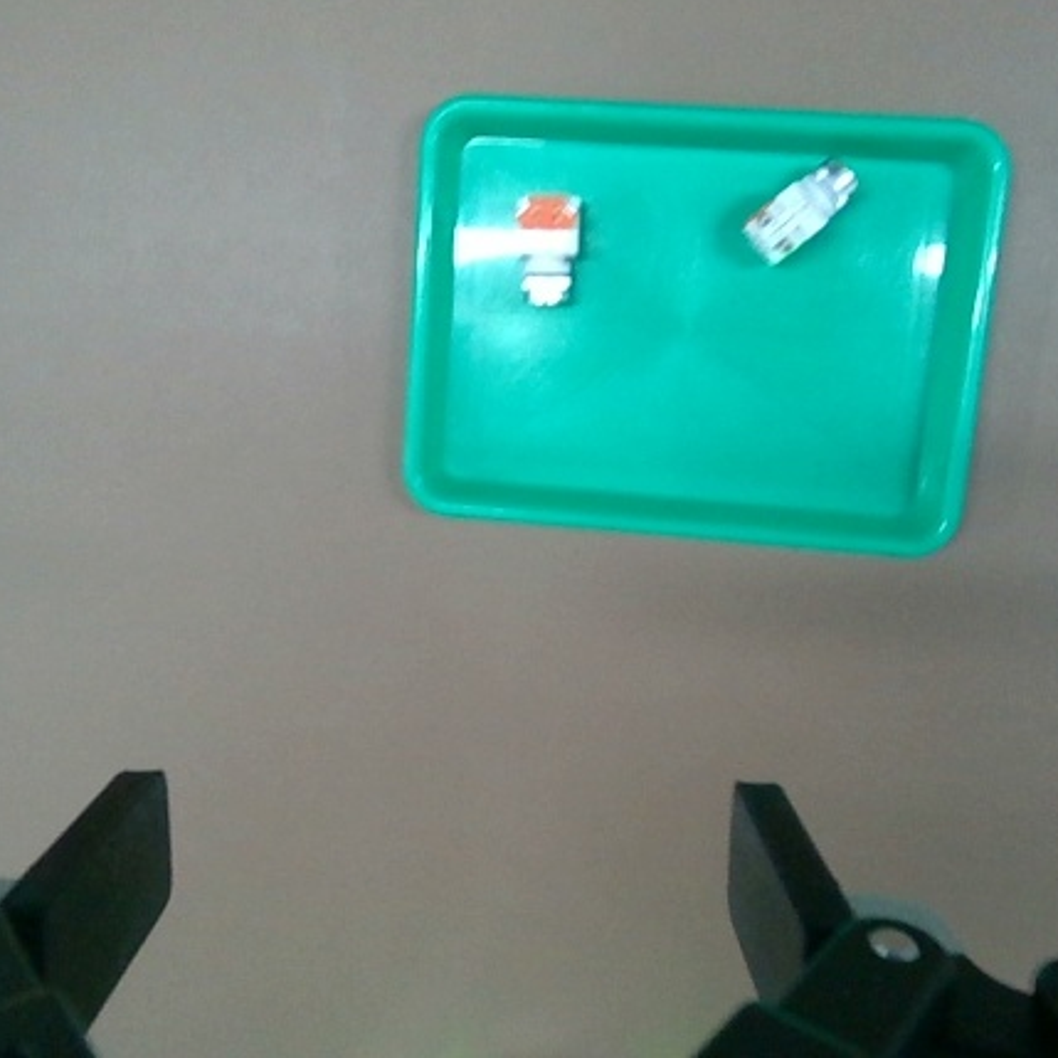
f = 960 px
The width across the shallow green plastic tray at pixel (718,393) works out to 34 cm.
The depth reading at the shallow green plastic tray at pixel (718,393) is 59 cm.
